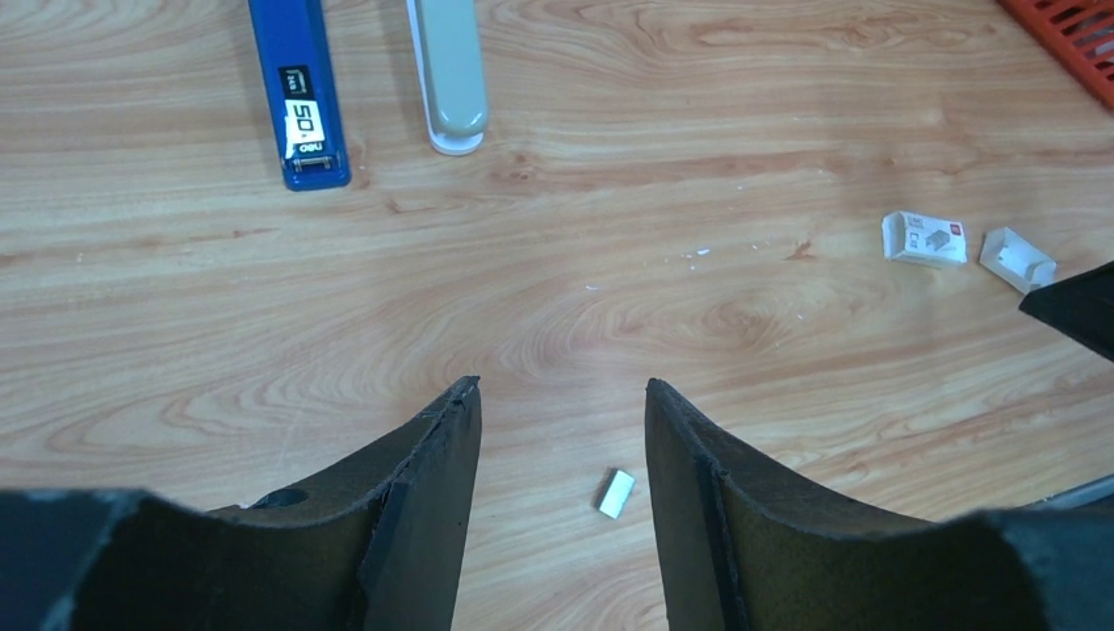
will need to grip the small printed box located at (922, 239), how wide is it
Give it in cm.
3.4cm

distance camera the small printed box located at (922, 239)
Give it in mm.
385mm

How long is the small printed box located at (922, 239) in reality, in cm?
5.8cm

